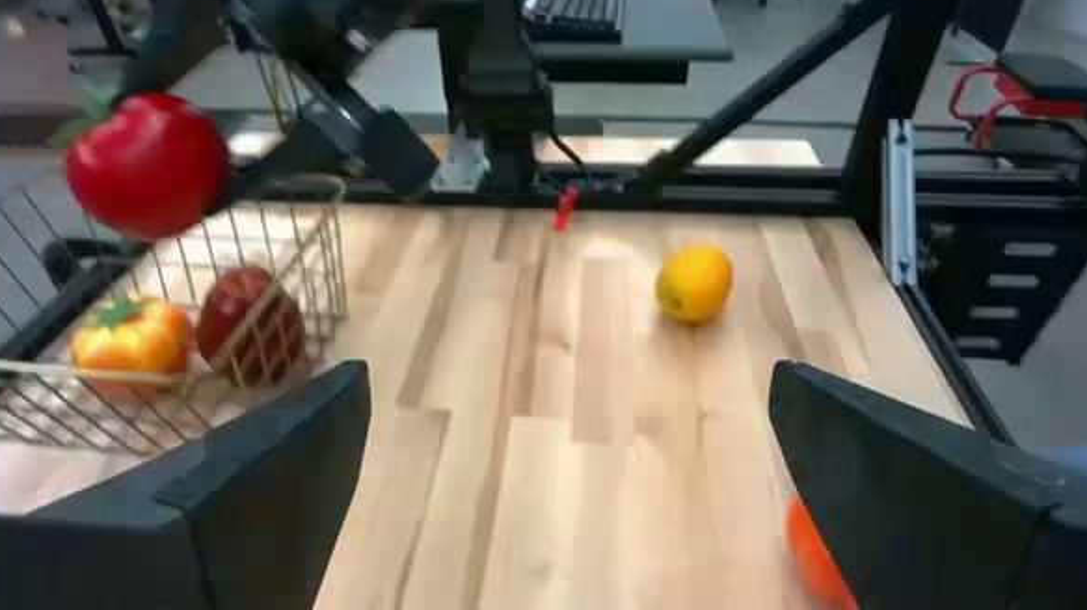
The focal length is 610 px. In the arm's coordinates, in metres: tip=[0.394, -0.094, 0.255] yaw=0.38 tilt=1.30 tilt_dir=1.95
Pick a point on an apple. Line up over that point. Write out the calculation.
Apple: pixel (250, 322)
Going straight down, the gripper lands: below the image
Gap right in the image ≈ -0.172 m
Gap up in the image ≈ 0.199 m
Image right, in the arm's axes = (cos(yaw), sin(yaw)) = (cos(0.38), sin(0.38)) = (0.929, 0.371)
Image up, in the arm's axes = (-sin(yaw), cos(yaw)) = (-0.371, 0.929)
Move = gap right * image right + gap up * image up = -0.172 * (0.929, 0.371) + 0.199 * (-0.371, 0.929) = (-0.234, 0.121) m
Target = tip + move = (0.394, -0.094) + (-0.234, 0.121) = (0.160, 0.027) m
Length of the move = sqrt((-0.234)^2 + 0.121^2) = 0.263 m
Lined up before moving (within 0.02 m)? 0.263 >= 0.02, so no
